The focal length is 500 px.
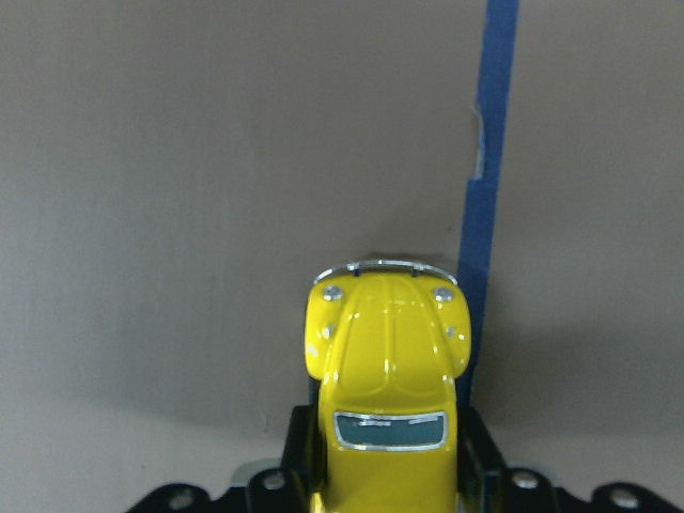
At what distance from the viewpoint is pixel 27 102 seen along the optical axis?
152 mm

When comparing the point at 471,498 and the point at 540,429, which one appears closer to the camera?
the point at 471,498

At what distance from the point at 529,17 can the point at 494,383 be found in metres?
0.115

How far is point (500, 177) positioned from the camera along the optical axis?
15.6 cm

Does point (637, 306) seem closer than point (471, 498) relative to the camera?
No

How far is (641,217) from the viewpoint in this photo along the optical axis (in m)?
0.157

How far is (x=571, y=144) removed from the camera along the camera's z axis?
0.155 m

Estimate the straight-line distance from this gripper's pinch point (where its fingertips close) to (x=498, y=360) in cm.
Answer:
4.5

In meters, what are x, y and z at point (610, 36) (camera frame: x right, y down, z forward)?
(0.081, -0.068, 0.151)

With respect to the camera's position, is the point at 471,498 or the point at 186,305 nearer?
the point at 471,498

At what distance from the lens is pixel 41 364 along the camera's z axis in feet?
0.529

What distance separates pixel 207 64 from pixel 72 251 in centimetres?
7.3

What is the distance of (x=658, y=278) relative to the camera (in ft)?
0.523

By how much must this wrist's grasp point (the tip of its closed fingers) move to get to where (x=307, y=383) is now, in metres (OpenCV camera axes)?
(-0.025, -0.017, 0.002)

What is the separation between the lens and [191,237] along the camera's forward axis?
0.157 metres

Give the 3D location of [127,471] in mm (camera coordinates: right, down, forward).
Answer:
(-73, 71, 165)

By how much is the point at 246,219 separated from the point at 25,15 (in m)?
0.090

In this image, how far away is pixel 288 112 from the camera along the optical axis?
153 mm

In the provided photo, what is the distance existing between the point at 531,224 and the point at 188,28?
122 millimetres

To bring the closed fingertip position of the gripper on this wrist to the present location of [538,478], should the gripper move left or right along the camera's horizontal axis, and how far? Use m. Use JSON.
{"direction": "right", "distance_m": 0.031}

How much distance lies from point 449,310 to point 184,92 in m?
0.103

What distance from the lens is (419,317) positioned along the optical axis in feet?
0.453

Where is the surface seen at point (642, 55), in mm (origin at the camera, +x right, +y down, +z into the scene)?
(92, -63, 152)
